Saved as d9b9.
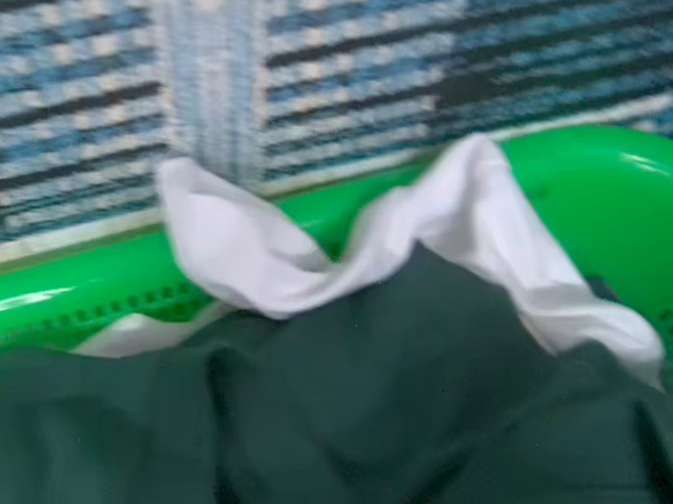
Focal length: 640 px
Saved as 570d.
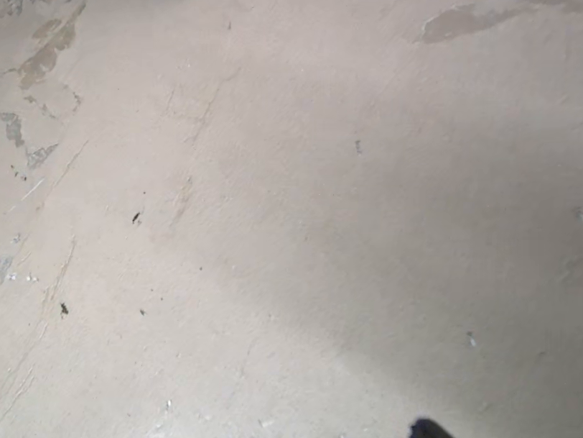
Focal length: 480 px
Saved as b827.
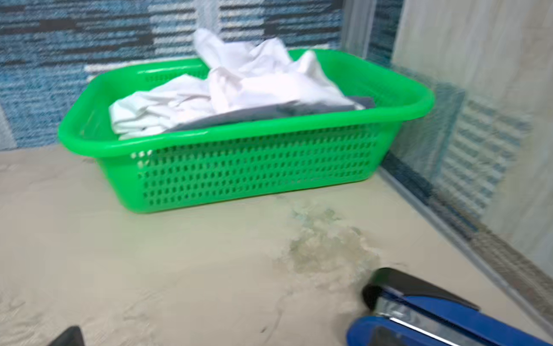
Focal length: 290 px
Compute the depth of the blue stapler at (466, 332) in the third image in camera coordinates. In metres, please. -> 0.196
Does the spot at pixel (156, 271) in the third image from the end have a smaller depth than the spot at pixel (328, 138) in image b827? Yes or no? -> Yes.
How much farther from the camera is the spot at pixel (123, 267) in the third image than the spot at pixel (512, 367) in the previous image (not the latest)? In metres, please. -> 0.045
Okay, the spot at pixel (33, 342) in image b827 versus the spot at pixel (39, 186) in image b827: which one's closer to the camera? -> spot at pixel (33, 342) in image b827
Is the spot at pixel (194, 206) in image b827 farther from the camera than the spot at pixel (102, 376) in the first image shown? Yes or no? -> Yes.
